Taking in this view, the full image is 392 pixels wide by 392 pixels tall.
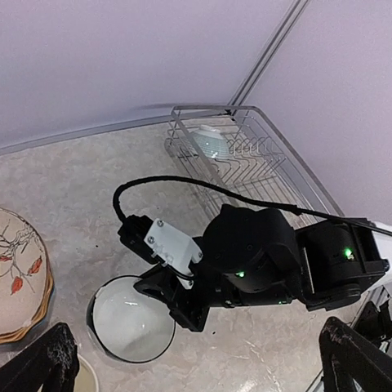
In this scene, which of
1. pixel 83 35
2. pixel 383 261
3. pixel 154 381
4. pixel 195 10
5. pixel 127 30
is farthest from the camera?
pixel 195 10

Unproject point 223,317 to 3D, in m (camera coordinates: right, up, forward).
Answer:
(0.051, -0.217, 0.485)

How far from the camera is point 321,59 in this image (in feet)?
2.298

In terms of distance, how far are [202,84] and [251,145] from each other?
9.24 inches

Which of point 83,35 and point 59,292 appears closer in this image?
point 59,292

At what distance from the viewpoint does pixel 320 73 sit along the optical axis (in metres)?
0.718

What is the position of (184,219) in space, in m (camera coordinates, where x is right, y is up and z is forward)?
(-0.024, -0.048, 0.581)

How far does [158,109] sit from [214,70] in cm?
19.2

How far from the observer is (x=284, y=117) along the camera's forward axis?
33.51 inches

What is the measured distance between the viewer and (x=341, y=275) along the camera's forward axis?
226 mm

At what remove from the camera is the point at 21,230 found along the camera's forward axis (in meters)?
0.371

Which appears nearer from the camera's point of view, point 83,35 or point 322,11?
point 83,35

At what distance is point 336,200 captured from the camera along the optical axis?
79.5 cm

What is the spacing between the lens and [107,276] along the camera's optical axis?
44.3 centimetres

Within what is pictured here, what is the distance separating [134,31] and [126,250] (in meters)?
0.417

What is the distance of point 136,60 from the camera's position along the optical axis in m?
0.565

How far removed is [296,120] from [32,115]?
2.347ft
